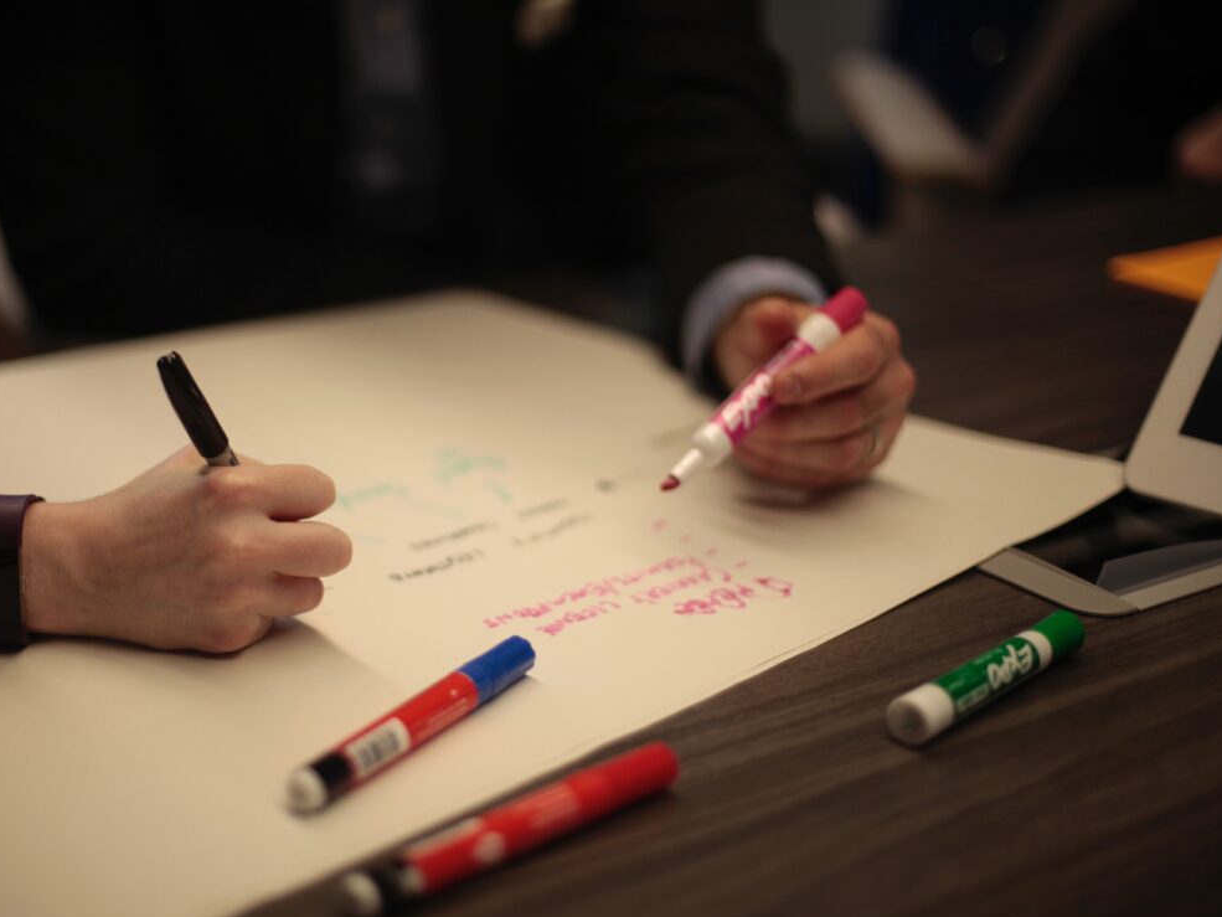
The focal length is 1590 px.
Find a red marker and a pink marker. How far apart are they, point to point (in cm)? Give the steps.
Red marker: at (508, 830), depth ≈ 47.4 cm
Pink marker: at (761, 381), depth ≈ 66.6 cm
Gap across the image ≈ 18.2 cm
Depth gap = 66.6 - 47.4 = 19.2 cm
Distance = √(gap across the image² + depth gap²) = √(18.2² + 19.2²) = 26.5 cm
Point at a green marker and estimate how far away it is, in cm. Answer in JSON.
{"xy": [983, 679], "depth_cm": 53.9}
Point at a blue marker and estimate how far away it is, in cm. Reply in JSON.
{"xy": [407, 725], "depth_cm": 51.6}
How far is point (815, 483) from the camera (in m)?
0.70
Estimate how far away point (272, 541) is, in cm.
56.1
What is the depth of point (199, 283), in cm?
98.9
